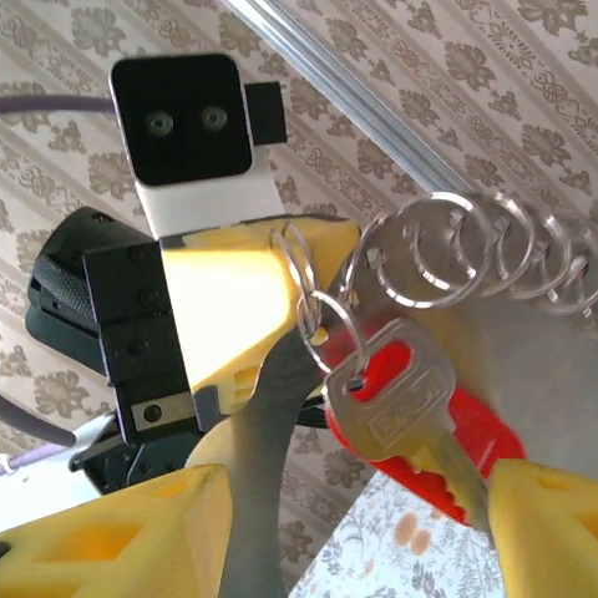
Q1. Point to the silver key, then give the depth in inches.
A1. x=390, y=405, 3.7 inches

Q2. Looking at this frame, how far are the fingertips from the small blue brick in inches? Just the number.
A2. No small blue brick in this image.

